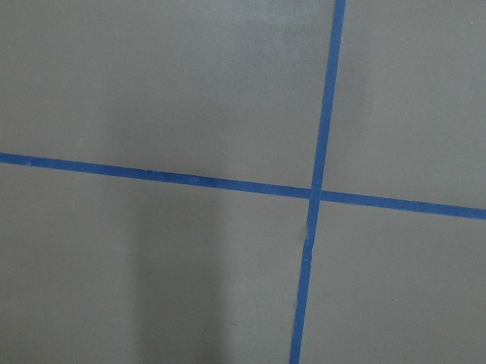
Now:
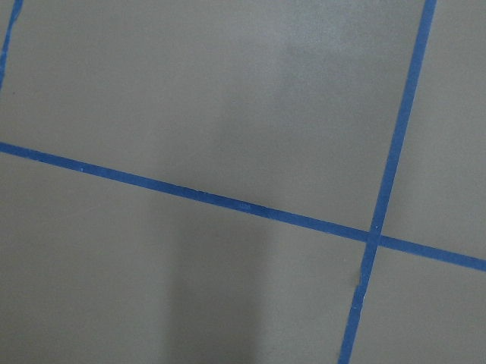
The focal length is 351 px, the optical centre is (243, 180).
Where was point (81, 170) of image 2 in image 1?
[28, 164]
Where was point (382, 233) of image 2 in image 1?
[322, 189]
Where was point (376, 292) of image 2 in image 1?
[323, 243]
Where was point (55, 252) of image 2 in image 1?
[14, 247]
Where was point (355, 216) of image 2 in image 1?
[296, 176]
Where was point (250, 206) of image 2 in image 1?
[198, 179]
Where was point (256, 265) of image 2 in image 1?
[210, 233]
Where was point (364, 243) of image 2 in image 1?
[308, 200]
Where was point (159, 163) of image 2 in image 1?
[104, 148]
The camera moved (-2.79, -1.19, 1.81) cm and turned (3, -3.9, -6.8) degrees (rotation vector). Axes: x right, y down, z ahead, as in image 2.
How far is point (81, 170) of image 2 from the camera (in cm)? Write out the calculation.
Match in image 1: (28, 164)
Lens distortion: small
With the camera's turn undone = (28, 164) rotated by (-3, 3.9, 6.8) degrees = (62, 160)
Parallax in x = 62 − 81 = -19 px
Pixels from centre = 62 − 243 = -181 px
Depth = (focal length × move right − pixels from centre × move ahead) ÷ parallax = (351 × (-2.79) − (-181) × 1.81) ÷ (-19) = (-979.29 − (-327.61)) ÷ (-19) = -651.68 ÷ (-19) = 34.3 cm
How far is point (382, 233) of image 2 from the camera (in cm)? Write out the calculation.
Match in image 1: (322, 189)
Lens distortion: small
With the camera's turn undone = (322, 189) rotated by (-3, 3.9, 6.8) degrees = (345, 219)
Parallax in x = 345 − 382 = -37 px
Pixels from centre = 345 − 243 = 102 px
Depth = (focal length × move right − pixels from centre × move ahead) ÷ parallax = (351 × (-2.79) − 102 × 1.81) ÷ (-37) = (-979.29 − 184.62) ÷ (-37) = -1163.91 ÷ (-37) = 31.5 cm
